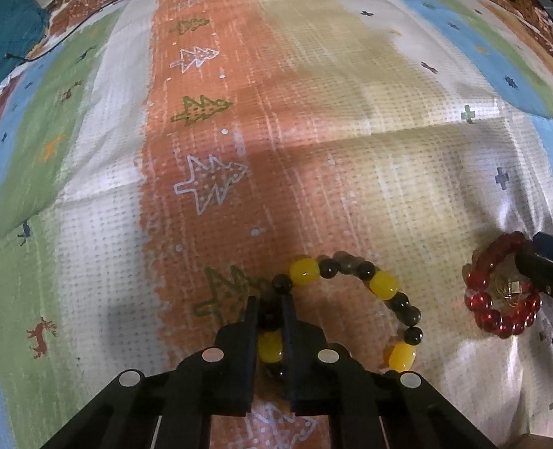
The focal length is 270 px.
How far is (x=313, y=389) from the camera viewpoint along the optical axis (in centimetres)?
6.1

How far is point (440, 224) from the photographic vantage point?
0.130m

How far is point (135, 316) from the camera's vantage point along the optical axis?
11.5cm

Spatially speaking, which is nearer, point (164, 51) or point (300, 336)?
point (300, 336)

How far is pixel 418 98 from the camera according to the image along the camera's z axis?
160 mm

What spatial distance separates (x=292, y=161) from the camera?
0.145 m

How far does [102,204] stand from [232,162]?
0.276 ft

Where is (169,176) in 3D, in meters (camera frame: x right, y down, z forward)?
(-0.061, -0.028, 0.144)

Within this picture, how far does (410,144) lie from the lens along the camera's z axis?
0.146 metres

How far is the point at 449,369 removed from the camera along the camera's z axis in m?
0.103

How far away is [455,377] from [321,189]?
127mm

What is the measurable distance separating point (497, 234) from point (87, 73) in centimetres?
38.9

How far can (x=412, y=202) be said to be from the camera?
13.5 centimetres

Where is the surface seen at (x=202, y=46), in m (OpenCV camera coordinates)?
(-0.065, -0.161, 0.195)

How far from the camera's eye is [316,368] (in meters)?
0.068

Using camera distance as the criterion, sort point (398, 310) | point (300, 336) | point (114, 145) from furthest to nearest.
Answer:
point (114, 145), point (398, 310), point (300, 336)

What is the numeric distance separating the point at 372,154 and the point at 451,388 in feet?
0.455

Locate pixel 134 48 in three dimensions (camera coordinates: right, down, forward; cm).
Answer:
(-14.6, -18.8, 20.6)

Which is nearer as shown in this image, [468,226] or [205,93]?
[468,226]

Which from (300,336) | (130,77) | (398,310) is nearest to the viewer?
(300,336)

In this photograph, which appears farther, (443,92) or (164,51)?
(164,51)

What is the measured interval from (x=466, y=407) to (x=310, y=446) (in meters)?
0.089

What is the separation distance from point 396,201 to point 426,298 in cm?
5.4
